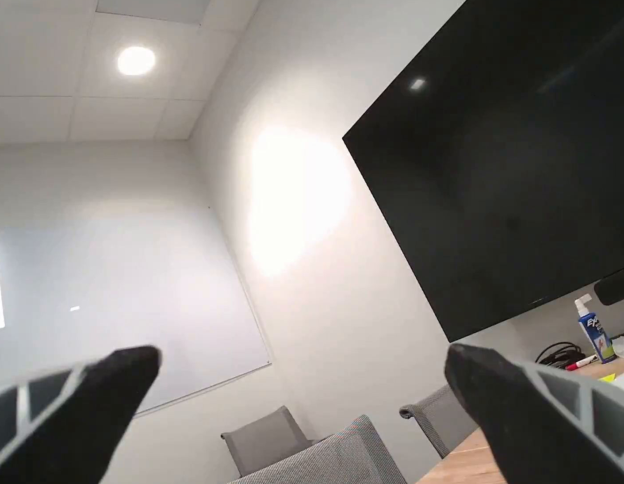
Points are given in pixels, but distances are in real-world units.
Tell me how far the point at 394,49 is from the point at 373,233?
789mm

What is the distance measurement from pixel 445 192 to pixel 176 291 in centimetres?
182.6

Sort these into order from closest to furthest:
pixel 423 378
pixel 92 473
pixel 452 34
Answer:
pixel 92 473
pixel 452 34
pixel 423 378

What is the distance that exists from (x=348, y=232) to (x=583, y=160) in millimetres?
1117

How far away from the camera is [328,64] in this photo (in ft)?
6.619

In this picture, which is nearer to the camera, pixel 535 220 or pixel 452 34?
pixel 535 220

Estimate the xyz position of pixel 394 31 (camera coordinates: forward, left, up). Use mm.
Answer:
(1708, -338, 858)

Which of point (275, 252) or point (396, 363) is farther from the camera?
point (275, 252)

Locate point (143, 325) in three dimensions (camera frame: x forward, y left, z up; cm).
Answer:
(246.3, 98.8, -49.1)

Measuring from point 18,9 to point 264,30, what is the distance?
4.133 feet

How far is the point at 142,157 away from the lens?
117.91 inches

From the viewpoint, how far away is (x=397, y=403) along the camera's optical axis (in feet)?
6.602

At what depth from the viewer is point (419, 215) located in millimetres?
1603

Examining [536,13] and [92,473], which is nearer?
[92,473]

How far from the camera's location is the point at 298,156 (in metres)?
2.289

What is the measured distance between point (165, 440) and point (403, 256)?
160.0 centimetres

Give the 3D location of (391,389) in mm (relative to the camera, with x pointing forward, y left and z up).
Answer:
(2025, -379, -702)

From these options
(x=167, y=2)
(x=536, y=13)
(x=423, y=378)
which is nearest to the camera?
(x=536, y=13)

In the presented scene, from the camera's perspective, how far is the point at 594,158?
112.9cm

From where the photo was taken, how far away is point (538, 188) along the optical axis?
126.2cm

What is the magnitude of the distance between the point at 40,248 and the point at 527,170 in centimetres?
248.6

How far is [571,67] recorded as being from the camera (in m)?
1.127

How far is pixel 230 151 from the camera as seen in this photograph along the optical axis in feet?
9.182
